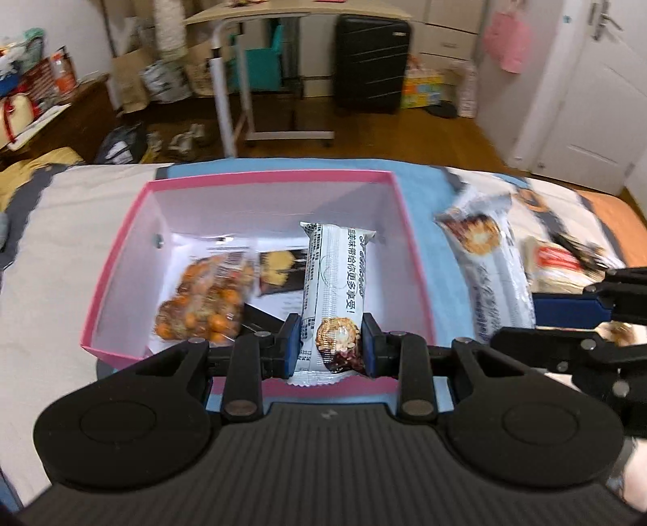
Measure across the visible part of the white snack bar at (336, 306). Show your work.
Actual size ≈ 3.1 cm
Edges: (303, 304), (363, 309)
Size in the image = sqrt((363 - 303)^2 + (309 - 304)^2) = 60 px
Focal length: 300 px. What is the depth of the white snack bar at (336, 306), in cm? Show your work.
Distance from the camera = focal length * actual size / size in the image = 300 * 3.1 / 60 = 15.5 cm
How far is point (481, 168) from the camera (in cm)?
124.8
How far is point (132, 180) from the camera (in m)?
0.47
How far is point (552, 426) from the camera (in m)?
0.04
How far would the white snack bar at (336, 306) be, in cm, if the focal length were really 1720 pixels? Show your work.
Distance from the camera = focal length * actual size / size in the image = 1720 * 3.1 / 60 = 88.9 cm
